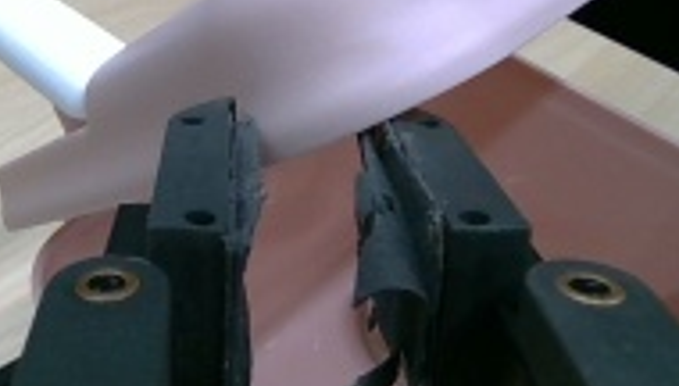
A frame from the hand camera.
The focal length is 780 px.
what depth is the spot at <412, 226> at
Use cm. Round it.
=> 8 centimeters.
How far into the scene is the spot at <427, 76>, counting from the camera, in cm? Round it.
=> 9 centimeters.
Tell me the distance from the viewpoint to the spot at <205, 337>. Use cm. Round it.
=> 8 centimeters.
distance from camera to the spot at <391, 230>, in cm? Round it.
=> 9 centimeters.
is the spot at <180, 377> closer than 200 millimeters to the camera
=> Yes.
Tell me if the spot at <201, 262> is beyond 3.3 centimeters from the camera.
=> Yes.
